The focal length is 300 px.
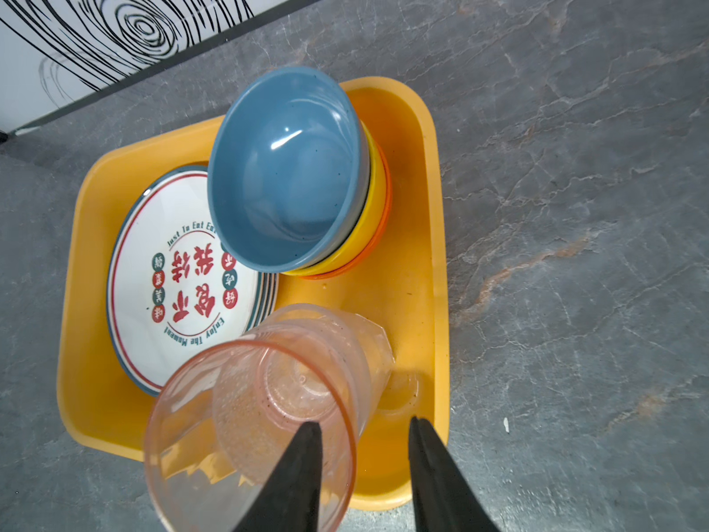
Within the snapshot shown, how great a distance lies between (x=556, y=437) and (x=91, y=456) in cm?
49.1

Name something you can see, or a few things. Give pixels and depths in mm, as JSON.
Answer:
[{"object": "bowls", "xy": [283, 184], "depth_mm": 221}]

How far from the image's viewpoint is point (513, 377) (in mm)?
209

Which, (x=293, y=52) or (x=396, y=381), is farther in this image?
(x=293, y=52)

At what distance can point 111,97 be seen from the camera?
0.431 metres

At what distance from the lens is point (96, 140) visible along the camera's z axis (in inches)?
17.08

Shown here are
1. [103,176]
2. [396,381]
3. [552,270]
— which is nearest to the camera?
[552,270]

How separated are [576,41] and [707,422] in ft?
0.824

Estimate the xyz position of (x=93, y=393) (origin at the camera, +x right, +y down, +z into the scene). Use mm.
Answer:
(-251, 114, 295)

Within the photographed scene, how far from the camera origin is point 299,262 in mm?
169

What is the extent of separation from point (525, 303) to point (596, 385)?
63 mm

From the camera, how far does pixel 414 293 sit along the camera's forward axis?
237 mm

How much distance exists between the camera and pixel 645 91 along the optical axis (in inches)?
7.76

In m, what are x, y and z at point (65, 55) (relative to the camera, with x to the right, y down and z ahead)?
(-0.408, -0.280, 0.433)

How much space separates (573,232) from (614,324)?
6.2 centimetres

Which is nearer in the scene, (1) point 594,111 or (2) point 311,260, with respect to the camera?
(2) point 311,260

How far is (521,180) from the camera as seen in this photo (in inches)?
8.68

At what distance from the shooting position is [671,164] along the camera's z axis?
0.616ft
